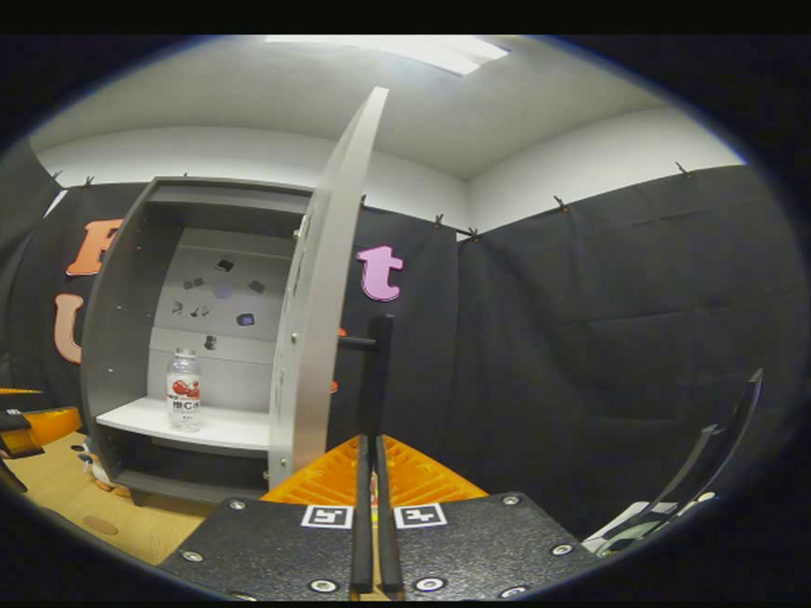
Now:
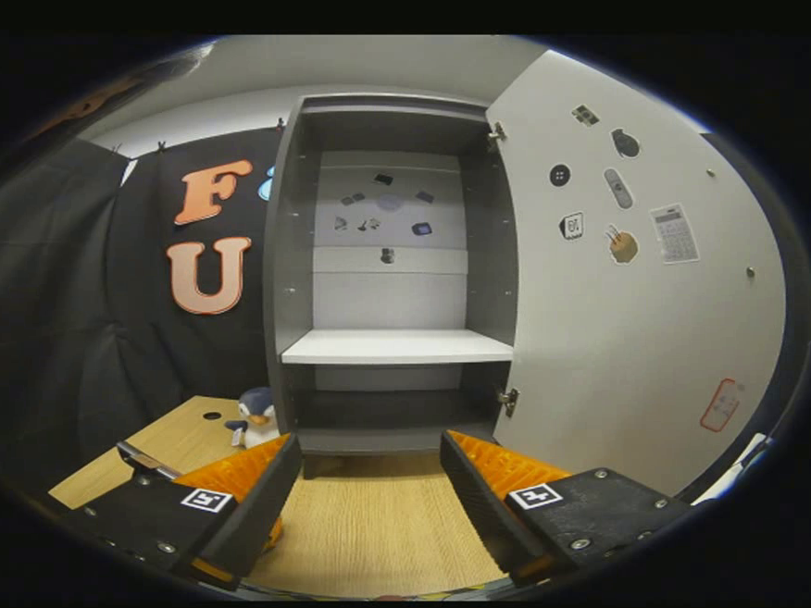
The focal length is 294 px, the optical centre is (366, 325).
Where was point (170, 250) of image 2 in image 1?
[58, 298]
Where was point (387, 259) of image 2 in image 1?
[209, 346]
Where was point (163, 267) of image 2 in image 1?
[51, 313]
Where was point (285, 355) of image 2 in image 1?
[98, 416]
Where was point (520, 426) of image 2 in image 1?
hidden
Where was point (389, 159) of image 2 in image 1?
[241, 243]
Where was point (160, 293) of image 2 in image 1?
[47, 335]
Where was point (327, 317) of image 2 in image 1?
[156, 389]
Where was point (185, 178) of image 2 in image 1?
[88, 225]
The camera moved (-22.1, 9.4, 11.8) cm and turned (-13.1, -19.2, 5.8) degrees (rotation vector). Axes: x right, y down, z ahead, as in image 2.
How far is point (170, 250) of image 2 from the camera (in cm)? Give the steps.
Match in image 1: (58, 298)
Lens distortion: too large to triangulate
Depth by eye ~ 83.9 cm
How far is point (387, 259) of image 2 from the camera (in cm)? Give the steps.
Match in image 1: (209, 346)
Lens distortion: too large to triangulate
Depth by eye ~ 71.2 cm
